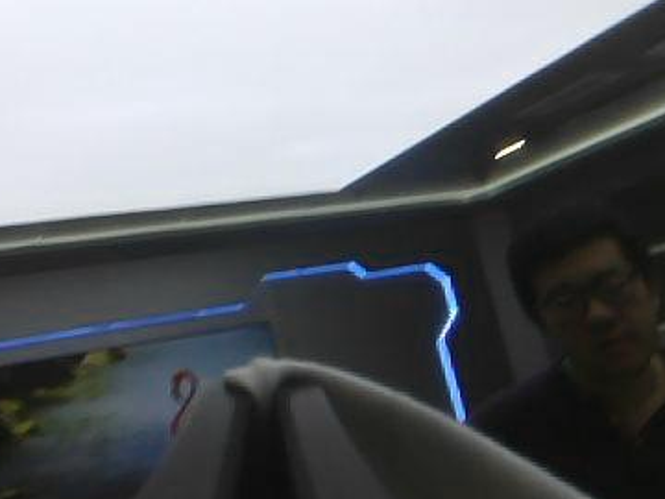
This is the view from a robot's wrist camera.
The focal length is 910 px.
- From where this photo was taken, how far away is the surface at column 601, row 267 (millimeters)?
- About 1186 millimeters
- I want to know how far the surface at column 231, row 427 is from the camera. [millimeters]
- About 101 millimeters
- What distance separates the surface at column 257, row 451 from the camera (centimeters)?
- About 10.8 centimeters
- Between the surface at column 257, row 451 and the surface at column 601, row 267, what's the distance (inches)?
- About 44.5 inches
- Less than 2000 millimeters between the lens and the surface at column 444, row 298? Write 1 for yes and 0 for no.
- 0
